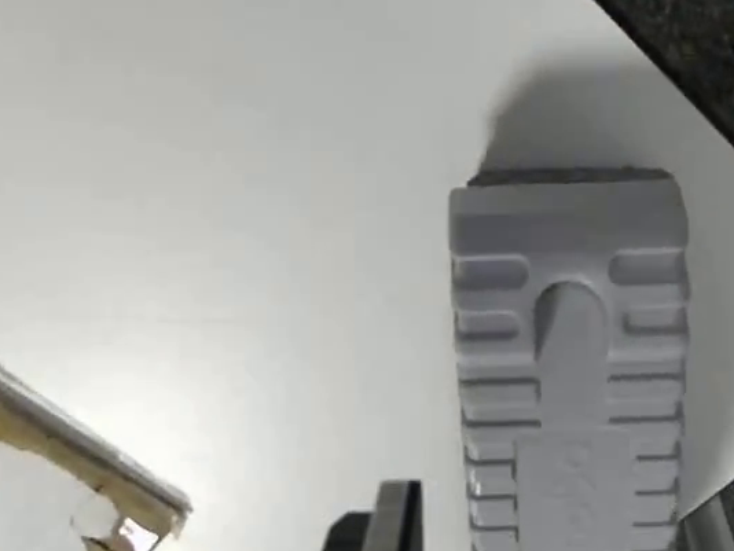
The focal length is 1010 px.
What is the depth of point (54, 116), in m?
0.241
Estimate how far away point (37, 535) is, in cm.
30.3
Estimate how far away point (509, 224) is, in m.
0.212
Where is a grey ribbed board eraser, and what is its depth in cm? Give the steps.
Position in the image: (566, 237)
Opposite edges: (462, 407), (681, 403)
Span in pixels = √((681 − 462)² + (407 − 403)²) = 219 px
Physical span ≈ 4.8 cm
Distance from the camera = focal length × physical span / span in pixels = 1010 × 4.8 / 219 = 22.1 cm
